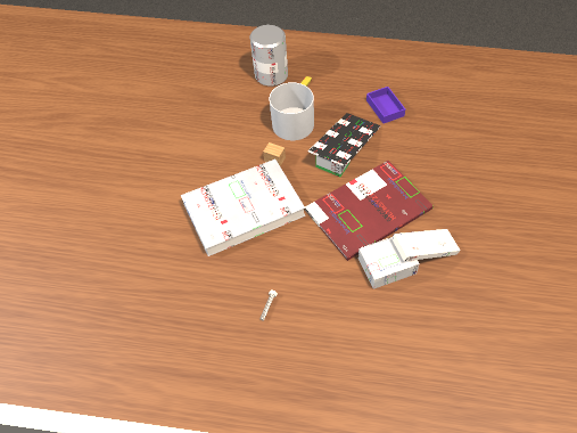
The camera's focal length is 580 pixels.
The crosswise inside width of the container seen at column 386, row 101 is 0.05 meters.
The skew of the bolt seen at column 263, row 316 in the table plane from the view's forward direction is 25 deg.
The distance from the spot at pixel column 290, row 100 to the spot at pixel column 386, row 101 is 0.21 meters.
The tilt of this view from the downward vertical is 35 deg.
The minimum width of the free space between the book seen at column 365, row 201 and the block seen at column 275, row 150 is 0.12 meters.
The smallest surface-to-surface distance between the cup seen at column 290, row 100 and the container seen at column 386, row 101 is 0.13 meters.
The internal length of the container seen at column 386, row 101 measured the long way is 0.07 meters.
